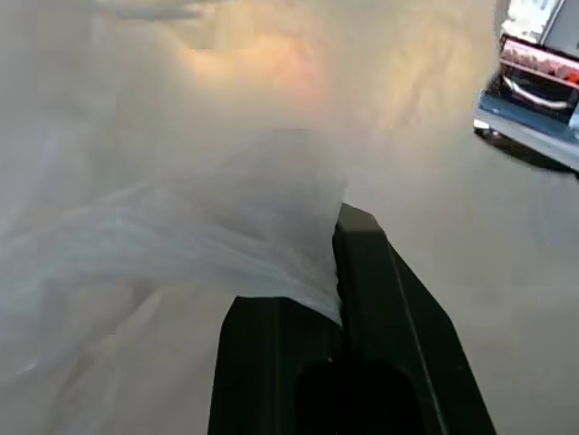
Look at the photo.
What depth would a depth sensor at the camera report for pixel (215,376)? Measure in millimetres. Number only.
62
How much distance separates the camera from pixel (322,246)? Measure in millimetres. Number only.
73
I'm wondering how far pixel (317,245) is from pixel (215,376). Measure in millimetres. Number only.
24
If I drew a straight line from pixel (235,277) to pixel (342,231), how long would it be? Measure in millimetres. Number only.
18
what is distance of pixel (317,245) to the camera
Measure in millimetres. Number only.
73
distance from camera to pixel (342,231)? Measure in millimetres. Number only.
76
